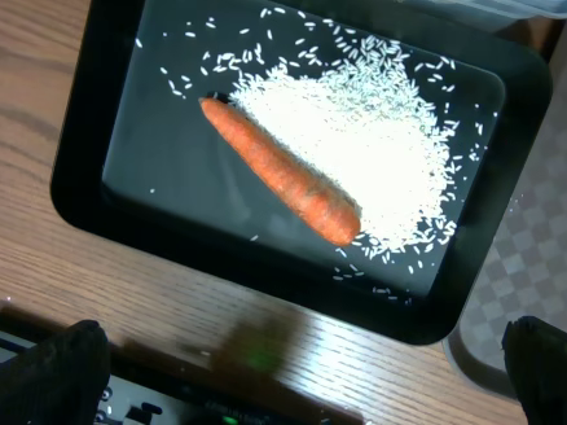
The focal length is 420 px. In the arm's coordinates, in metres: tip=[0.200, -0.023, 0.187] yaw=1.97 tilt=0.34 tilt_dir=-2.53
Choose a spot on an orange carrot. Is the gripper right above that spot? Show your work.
Orange carrot: pixel (316, 202)
Where the gripper would land: (321, 212)
Error right in the image ≈ -0.003 m
Error up in the image ≈ 0.006 m
Image right, in the arm's axes = (cos(yaw), sin(yaw)) = (cos(1.97), sin(1.97)) = (-0.389, 0.921)
Image up, in the arm's axes = (-sin(yaw), cos(yaw)) = (-0.921, -0.389)
Move = error right × image right + error up × image up = -0.003 × (-0.389, 0.921) + 0.006 × (-0.921, -0.389) = (-0.004, -0.005) m
New position = tip + move = (0.200, -0.023) + (-0.004, -0.005) = (0.196, -0.028) m
Distance to move = √((-0.004)² + (-0.005)²) = 0.006 m
Lined up (within 0.02 m)? 0.006 < 0.02, so yes
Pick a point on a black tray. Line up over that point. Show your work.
Black tray: pixel (143, 189)
Where the gripper would land: (321, 212)
Error right in the image ≈ -0.130 m
Error up in the image ≈ 0.008 m
Image right, in the arm's axes = (cos(yaw), sin(yaw)) = (cos(1.97), sin(1.97)) = (-0.389, 0.921)
Image up, in the arm's axes = (-sin(yaw), cos(yaw)) = (-0.921, -0.389)
Move = error right × image right + error up × image up = -0.130 × (-0.389, 0.921) + 0.008 × (-0.921, -0.389) = (0.043, -0.123) m
New position = tip + move = (0.200, -0.023) + (0.043, -0.123) = (0.243, -0.146) m
Distance to move = √(0.043² + (-0.123)²) = 0.130 m
Lined up to begin with (within 0.02 m)? 0.130 ≥ 0.02, so no
